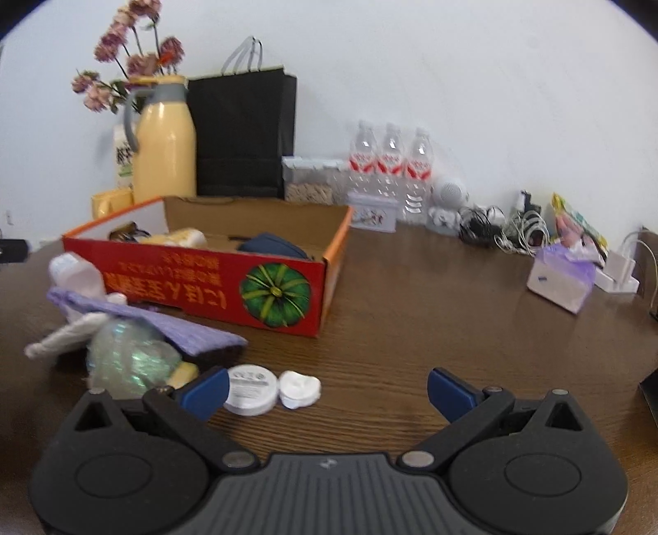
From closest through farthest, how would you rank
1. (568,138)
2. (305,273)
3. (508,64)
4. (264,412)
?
(264,412) < (305,273) < (508,64) < (568,138)

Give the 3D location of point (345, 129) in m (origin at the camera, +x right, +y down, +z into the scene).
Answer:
(0.036, -0.390, 0.636)

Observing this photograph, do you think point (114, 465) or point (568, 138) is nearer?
point (114, 465)

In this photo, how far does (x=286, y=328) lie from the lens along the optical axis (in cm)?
25.9

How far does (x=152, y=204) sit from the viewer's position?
1.415 ft

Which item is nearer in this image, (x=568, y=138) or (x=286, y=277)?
(x=286, y=277)

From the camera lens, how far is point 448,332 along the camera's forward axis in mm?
290

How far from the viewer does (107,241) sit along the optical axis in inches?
9.63

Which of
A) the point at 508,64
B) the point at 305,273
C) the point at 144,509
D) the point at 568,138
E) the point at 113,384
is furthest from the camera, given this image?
the point at 568,138

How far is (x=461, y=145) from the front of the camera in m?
0.609

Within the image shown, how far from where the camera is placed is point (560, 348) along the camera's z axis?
0.885 ft

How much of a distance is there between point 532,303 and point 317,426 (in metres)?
0.359

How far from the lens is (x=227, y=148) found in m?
0.587

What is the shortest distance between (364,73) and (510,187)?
44.7cm

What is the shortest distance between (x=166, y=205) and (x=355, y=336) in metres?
0.410

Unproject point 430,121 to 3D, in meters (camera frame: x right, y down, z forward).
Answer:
(0.233, -0.405, 0.596)

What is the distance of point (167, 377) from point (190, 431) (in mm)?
123

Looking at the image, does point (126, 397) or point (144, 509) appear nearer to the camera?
point (144, 509)

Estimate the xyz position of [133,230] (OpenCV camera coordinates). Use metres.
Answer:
(-0.305, -0.103, 0.396)

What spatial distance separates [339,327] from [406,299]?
103 millimetres

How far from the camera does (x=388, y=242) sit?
0.534 meters

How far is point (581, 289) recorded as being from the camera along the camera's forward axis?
1.085ft

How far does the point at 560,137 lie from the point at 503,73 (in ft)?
0.724
